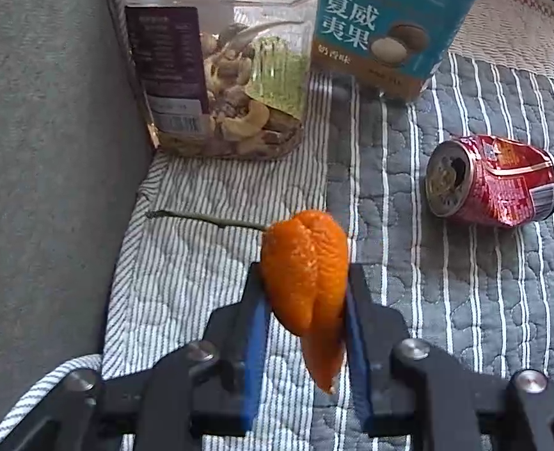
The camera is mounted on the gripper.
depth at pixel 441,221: 24.2 centimetres
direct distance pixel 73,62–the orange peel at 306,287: 10.5 centimetres
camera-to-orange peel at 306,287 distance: 9.9 centimetres
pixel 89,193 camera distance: 15.3 centimetres
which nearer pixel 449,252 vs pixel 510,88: Pixel 449,252
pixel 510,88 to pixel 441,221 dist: 15.3 centimetres
